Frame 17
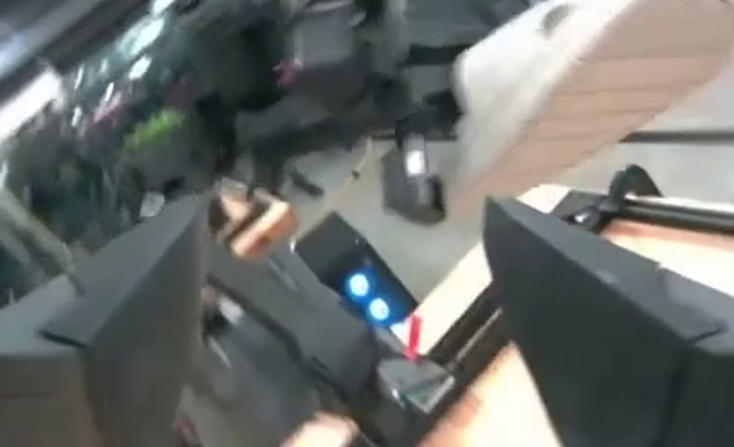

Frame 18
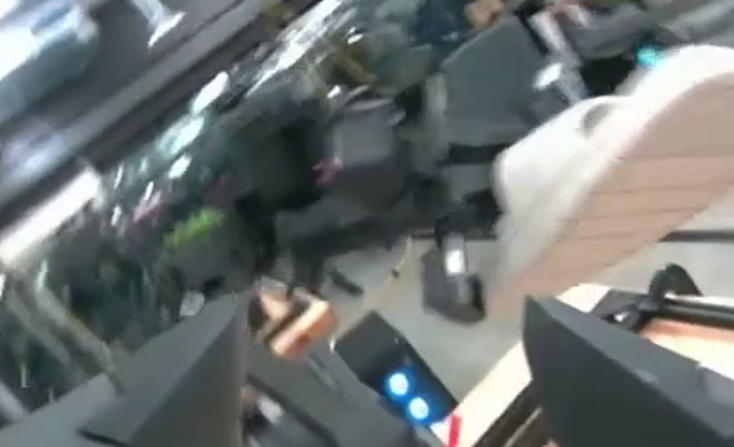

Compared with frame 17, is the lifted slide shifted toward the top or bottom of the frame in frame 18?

Bottom

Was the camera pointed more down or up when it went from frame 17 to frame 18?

Up

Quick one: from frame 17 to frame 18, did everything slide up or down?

Down

